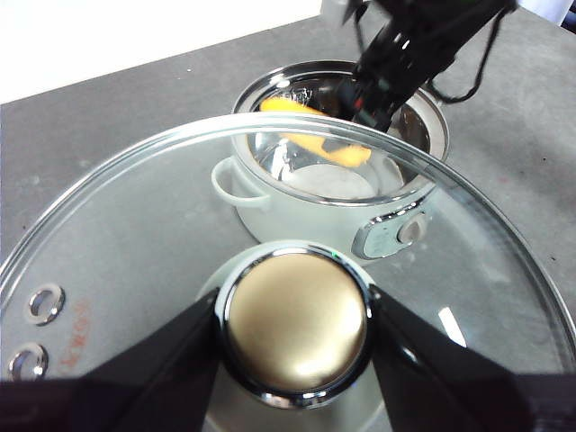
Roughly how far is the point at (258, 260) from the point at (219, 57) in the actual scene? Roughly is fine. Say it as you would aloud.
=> Seven hundred forty-one millimetres.
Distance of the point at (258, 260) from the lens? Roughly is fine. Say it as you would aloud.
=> One hundred thirteen millimetres.
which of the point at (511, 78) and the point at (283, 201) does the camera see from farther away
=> The point at (511, 78).
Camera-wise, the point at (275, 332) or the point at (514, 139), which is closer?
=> The point at (275, 332).
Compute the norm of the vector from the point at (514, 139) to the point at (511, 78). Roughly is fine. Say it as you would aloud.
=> One hundred seventy-six millimetres.
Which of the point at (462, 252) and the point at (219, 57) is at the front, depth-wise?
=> The point at (462, 252).
